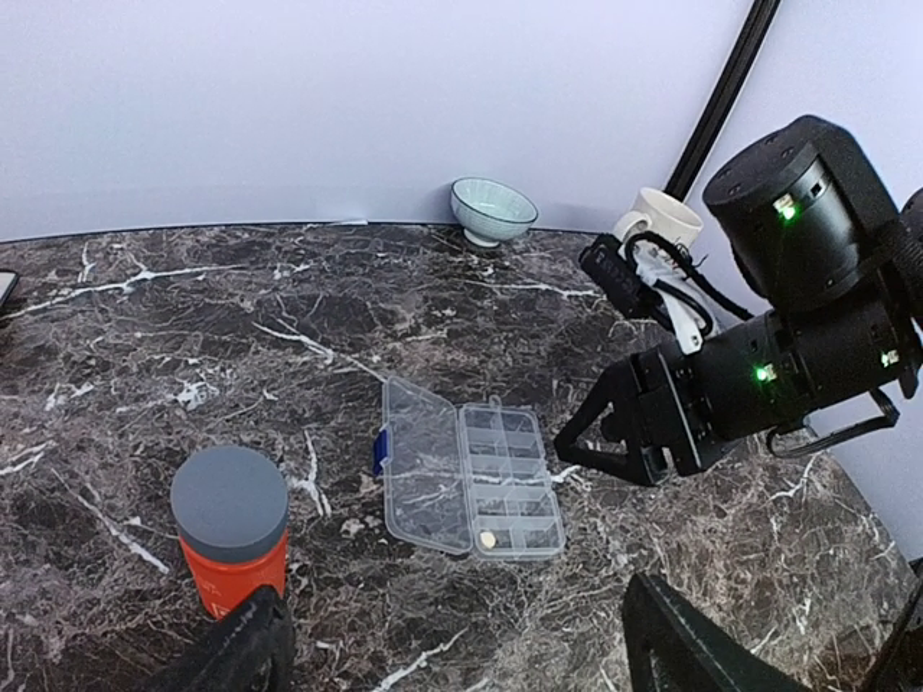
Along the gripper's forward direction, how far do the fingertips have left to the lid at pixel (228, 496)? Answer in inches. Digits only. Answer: 3.2
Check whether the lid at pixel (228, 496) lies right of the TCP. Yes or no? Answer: No
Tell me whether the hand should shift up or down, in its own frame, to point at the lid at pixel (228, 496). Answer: down
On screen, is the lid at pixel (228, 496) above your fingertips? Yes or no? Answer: Yes
